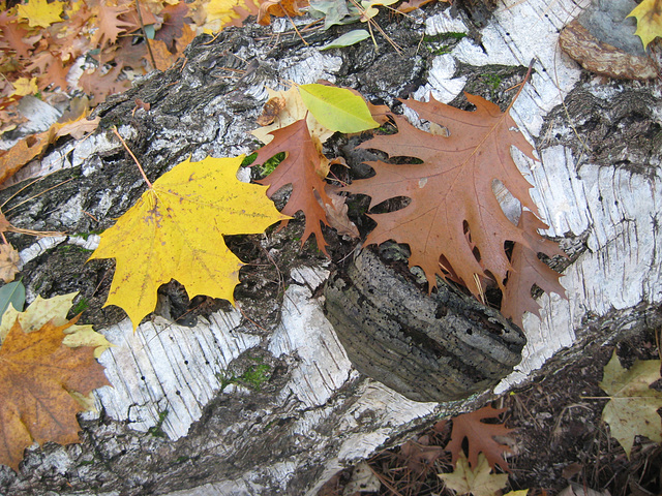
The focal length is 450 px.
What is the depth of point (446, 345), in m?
0.296
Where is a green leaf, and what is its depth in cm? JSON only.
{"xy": [337, 107], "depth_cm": 29.4}
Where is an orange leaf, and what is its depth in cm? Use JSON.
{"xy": [298, 177], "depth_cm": 30.3}
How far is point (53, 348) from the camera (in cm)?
30.7
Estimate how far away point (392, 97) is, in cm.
33.1
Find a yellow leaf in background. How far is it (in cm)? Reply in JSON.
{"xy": [183, 235], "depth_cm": 29.5}
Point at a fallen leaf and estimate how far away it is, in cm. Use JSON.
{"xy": [450, 189], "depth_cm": 29.3}
